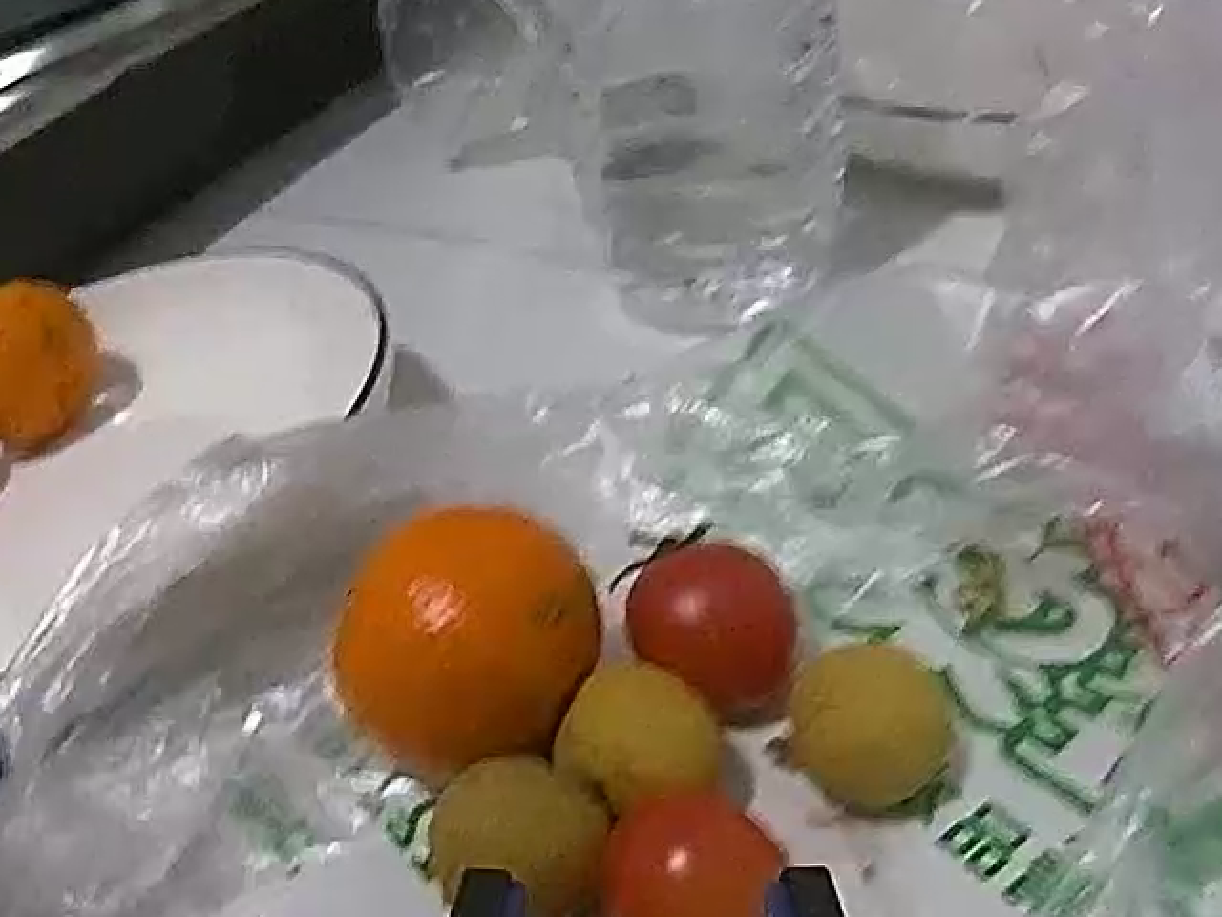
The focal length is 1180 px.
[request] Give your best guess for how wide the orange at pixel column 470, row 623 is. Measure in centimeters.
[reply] 3.7
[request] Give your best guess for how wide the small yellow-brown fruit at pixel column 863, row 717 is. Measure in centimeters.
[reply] 2.6
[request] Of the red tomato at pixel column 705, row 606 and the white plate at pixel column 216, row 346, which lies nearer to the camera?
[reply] red tomato
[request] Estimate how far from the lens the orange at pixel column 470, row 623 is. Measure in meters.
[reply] 0.167
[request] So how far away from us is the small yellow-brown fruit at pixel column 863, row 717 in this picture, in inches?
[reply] 6.6
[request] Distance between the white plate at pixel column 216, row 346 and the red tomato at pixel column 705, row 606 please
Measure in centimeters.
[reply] 18.2
